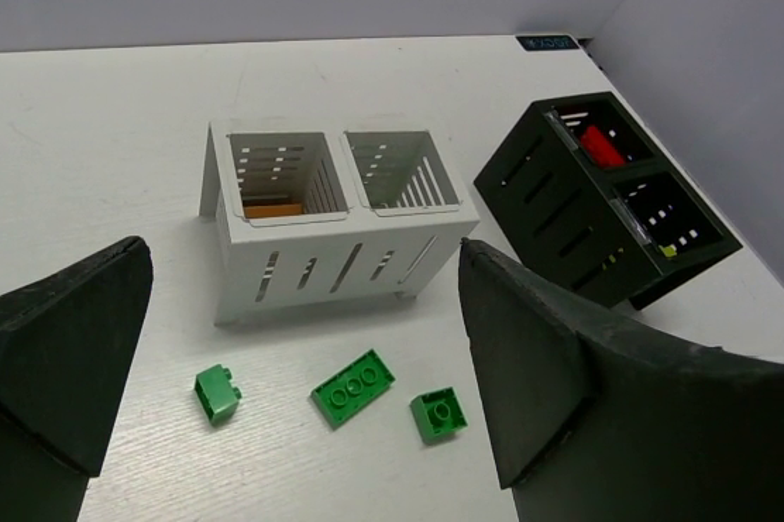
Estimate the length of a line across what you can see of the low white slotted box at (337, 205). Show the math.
Actual size ≈ 14.6 cm
Edge pixels: (325, 122), (350, 296)
Size in pixels = √((350 − 325)² + (296 − 122)²) = 176 px
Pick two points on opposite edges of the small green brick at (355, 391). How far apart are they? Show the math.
Actual size ≈ 3.1 cm
Edge pixels: (341, 371), (365, 405)
Size in pixels = √((365 − 341)² + (405 − 371)²) = 42 px
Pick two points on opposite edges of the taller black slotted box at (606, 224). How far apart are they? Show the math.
Actual size ≈ 22.0 cm
Edge pixels: (519, 122), (666, 293)
Size in pixels = √((666 − 519)² + (293 − 122)²) = 225 px
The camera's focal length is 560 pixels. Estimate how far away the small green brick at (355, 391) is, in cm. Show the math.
Depth = focal length × actual size / size in pixels = 560 × 3.1 / 42 = 41.3 cm
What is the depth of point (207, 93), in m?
0.600
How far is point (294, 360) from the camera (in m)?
0.451
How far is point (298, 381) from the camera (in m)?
0.442
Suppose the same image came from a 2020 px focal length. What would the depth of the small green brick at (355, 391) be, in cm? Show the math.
Depth = focal length × actual size / size in pixels = 2020 × 3.1 / 42 = 149.1 cm
